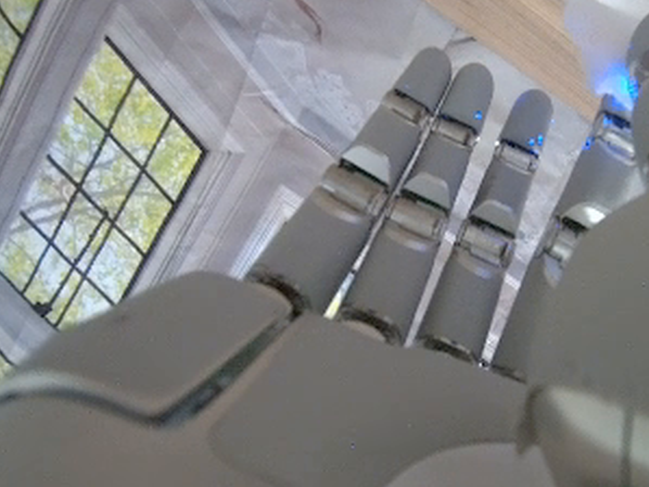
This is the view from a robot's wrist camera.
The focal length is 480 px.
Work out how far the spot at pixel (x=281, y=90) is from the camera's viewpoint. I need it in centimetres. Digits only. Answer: 60.0
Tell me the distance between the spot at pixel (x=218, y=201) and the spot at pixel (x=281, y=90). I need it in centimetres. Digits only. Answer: 14.3
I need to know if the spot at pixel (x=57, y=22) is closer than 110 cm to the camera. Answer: Yes
